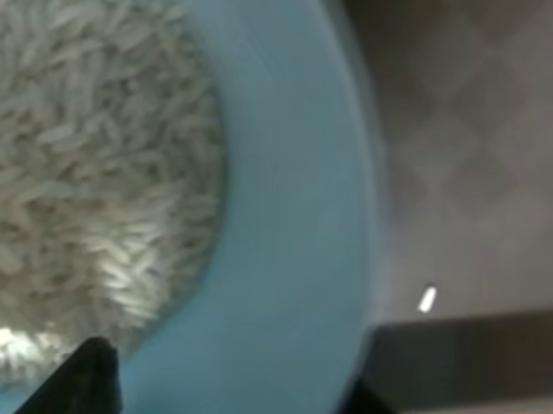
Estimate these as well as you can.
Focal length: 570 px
By my estimate, the point at (x=167, y=89) is 3.4 inches from the camera.
The point at (x=89, y=153) appears at a camera distance of 3.4 inches.
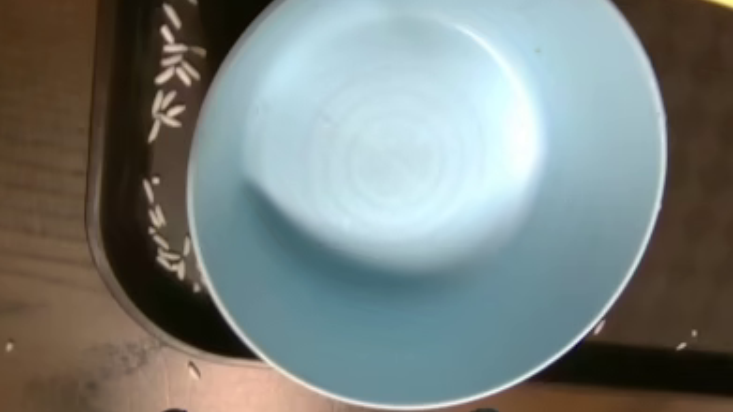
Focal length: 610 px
By my estimate, the point at (x=651, y=379) is 9.0 inches from the camera.
The point at (x=79, y=298) appears at a camera distance of 7.4 inches.
